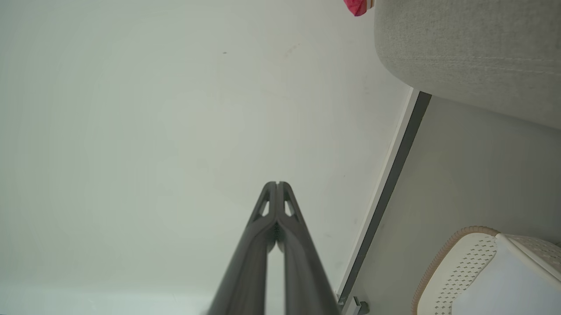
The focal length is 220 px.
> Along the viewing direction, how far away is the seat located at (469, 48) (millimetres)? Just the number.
174
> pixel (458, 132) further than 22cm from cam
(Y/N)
Y
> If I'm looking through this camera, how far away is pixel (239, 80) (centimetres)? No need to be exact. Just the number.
57
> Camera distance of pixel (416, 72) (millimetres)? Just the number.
265
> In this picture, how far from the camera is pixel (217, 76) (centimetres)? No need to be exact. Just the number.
56
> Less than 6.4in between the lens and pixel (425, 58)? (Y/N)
N
